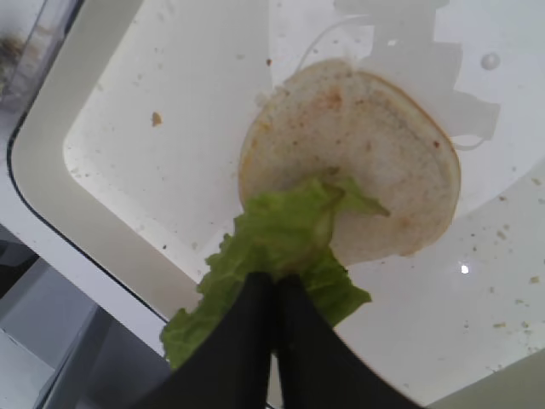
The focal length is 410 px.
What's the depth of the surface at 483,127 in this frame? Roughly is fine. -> It's about 16cm away.
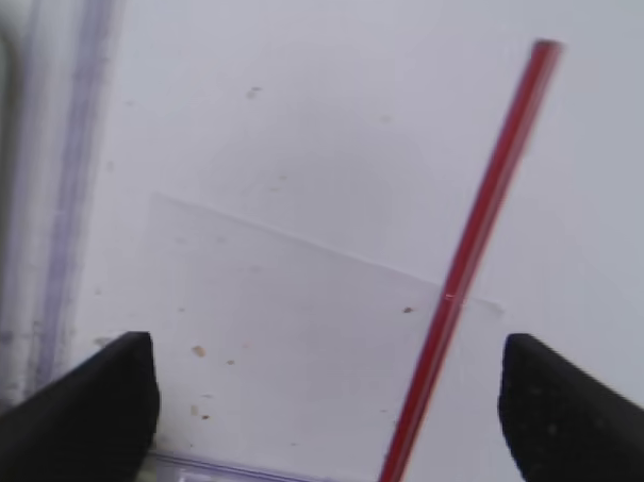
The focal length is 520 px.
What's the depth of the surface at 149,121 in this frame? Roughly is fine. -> It's about 20cm away.
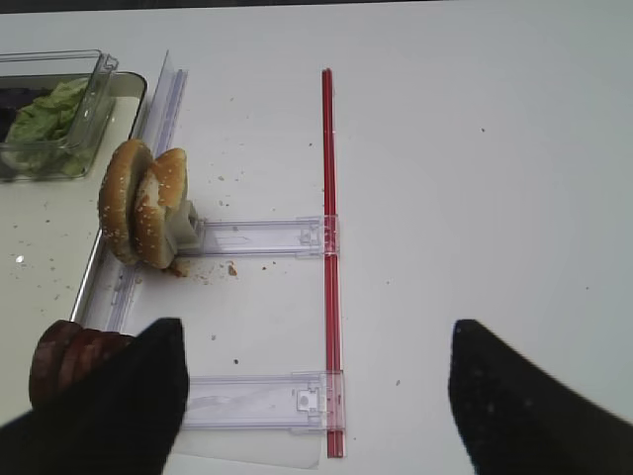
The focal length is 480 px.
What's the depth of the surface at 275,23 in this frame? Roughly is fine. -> It's about 61cm away.
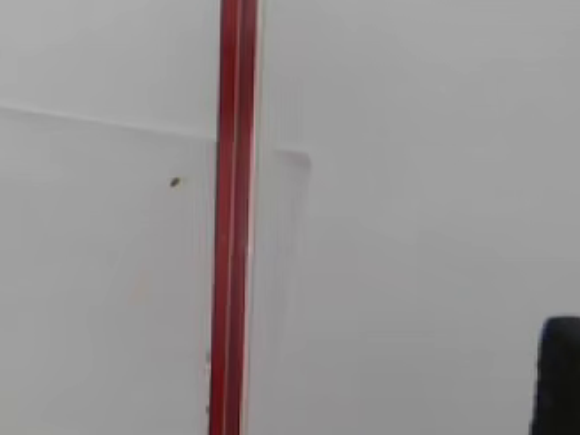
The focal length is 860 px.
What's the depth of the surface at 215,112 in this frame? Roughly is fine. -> It's about 26cm away.
